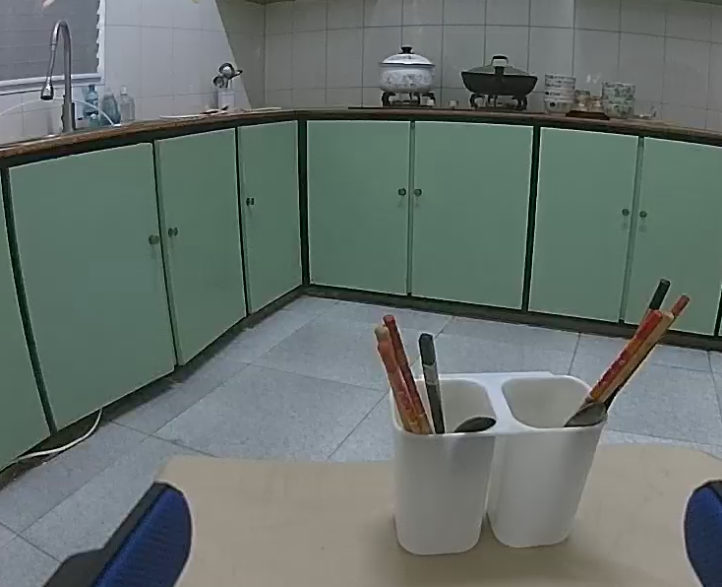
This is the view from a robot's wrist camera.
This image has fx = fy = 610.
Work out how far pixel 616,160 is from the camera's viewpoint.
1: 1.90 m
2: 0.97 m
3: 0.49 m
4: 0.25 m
1
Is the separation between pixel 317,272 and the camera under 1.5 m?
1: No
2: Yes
1
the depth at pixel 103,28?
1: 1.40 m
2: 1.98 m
2
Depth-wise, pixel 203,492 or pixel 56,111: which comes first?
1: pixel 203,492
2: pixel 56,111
1
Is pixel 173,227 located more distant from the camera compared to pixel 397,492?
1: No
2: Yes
2
